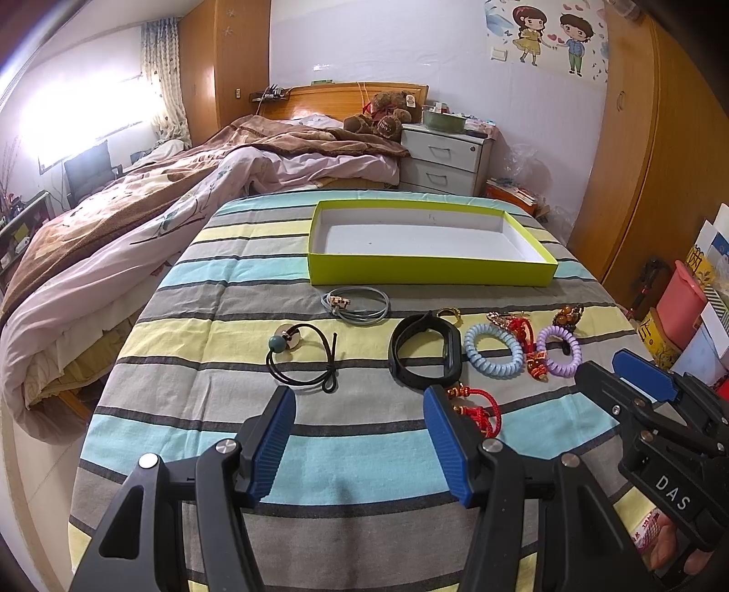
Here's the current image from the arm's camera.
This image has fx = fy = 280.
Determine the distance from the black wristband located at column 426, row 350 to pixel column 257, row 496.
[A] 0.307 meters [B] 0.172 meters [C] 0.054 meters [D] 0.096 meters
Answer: B
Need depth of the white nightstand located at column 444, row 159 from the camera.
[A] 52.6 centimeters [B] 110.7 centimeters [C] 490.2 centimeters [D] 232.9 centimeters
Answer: B
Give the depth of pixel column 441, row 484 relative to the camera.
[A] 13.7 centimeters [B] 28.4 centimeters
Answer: A
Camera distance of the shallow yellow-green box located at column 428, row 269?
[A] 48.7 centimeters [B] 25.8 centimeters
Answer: B
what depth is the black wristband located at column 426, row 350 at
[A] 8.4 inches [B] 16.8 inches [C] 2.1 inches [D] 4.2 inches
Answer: A
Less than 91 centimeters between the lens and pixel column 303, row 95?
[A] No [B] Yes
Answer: A
